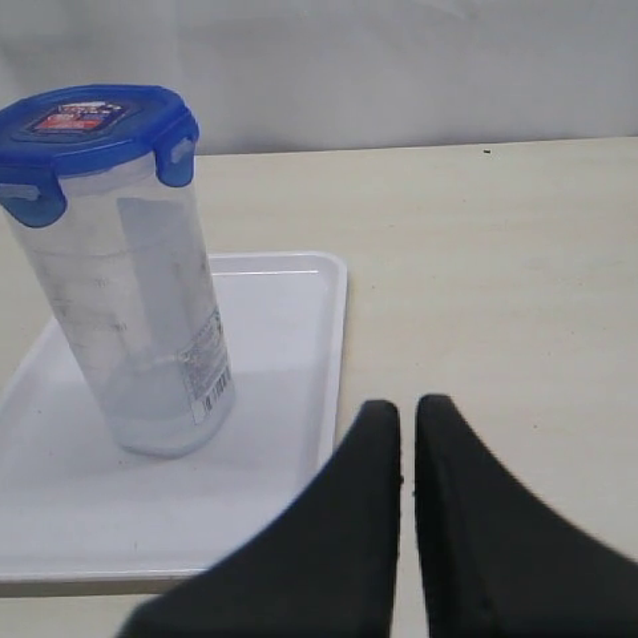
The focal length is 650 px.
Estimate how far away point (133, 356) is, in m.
0.305
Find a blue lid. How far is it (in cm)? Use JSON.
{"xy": [71, 132], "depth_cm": 25.0}
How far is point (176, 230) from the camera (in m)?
0.280
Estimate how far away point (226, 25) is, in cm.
59.9
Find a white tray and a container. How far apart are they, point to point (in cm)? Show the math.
White tray: pixel (59, 505), depth ≈ 33.3 cm
Container: pixel (85, 165), depth ≈ 23.8 cm
Offset across the image ≈ 16.2 cm
Depth offset = 33.3 - 23.8 = 9.5 cm
Straight-line distance = √(offset across the image² + depth offset²) = √(16.2² + 9.5²) = 18.8 cm
